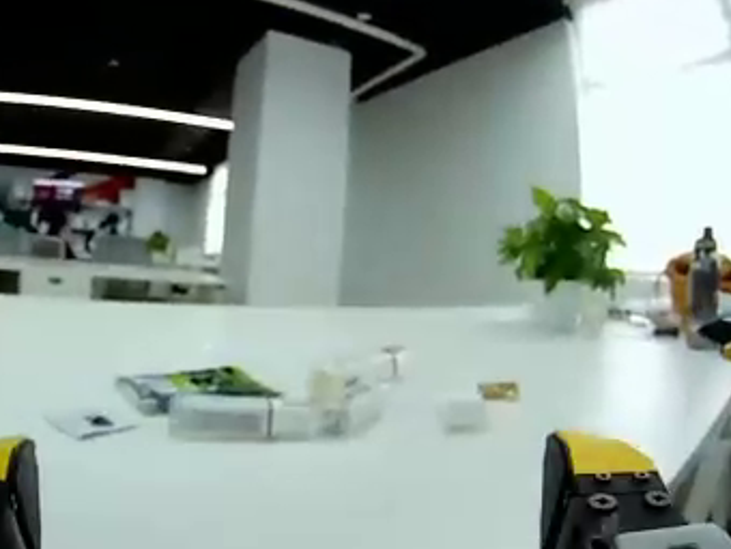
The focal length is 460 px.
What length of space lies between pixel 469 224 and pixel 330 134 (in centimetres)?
121.5

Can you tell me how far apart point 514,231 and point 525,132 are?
190.9cm

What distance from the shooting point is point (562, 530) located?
76 mm

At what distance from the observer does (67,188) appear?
428.6 cm

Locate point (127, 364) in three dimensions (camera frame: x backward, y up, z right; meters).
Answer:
(-0.496, -0.117, -0.284)

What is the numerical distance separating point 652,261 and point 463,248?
1426 millimetres

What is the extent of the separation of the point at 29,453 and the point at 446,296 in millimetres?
3366

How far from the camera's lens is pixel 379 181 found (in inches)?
162.16

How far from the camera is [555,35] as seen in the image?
255.7 cm

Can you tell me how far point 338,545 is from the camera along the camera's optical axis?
0.208 metres

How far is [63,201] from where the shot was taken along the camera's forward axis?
13.977 feet

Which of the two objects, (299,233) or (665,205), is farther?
(299,233)

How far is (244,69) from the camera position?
3.325 metres

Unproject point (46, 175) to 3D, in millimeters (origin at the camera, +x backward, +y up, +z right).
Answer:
(-4557, 1189, -3931)

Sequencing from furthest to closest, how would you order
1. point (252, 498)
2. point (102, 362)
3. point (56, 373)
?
1. point (102, 362)
2. point (56, 373)
3. point (252, 498)

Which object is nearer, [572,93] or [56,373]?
[56,373]

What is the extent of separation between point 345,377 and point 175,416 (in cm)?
19.6

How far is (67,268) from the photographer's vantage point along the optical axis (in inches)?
81.76

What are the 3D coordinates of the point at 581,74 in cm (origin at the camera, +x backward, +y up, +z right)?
(-246.6, 119.9, 142.7)

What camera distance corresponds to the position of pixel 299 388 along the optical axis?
503mm

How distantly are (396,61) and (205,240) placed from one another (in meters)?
2.857

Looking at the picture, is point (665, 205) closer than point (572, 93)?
Yes

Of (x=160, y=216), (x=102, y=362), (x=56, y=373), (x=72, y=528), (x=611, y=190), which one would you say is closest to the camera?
(x=72, y=528)
